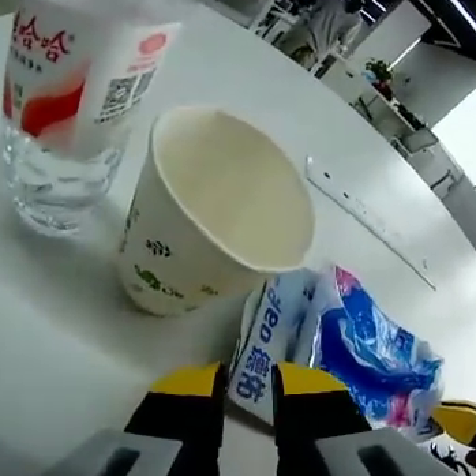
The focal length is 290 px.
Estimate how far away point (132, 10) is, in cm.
5.5
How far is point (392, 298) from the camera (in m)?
0.28
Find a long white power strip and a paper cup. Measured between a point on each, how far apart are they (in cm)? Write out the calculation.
Long white power strip: at (319, 176), depth ≈ 33.6 cm
Paper cup: at (220, 221), depth ≈ 14.1 cm
Gap across the image ≈ 12.0 cm
Depth gap = 33.6 - 14.1 = 19.5 cm
Total distance = √(gap across the image² + depth gap²) = √(12.0² + 19.5²) = 22.9 cm
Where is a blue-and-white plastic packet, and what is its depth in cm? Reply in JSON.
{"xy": [390, 370], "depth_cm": 16.1}
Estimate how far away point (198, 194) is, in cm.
13.6
